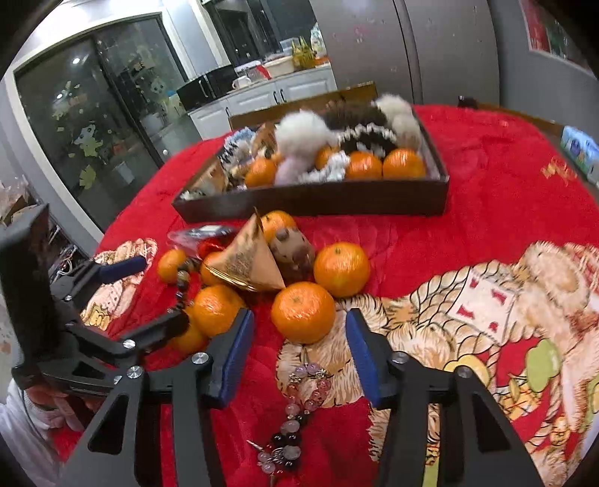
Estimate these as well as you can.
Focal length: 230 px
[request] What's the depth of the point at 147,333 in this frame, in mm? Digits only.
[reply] 120
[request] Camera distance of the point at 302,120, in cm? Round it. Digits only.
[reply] 21
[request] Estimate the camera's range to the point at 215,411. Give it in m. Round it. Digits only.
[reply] 0.13
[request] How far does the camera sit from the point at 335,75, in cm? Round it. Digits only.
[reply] 89
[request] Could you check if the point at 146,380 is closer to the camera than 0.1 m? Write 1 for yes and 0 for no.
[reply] 1
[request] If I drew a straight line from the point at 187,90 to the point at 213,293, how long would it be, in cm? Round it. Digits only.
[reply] 208
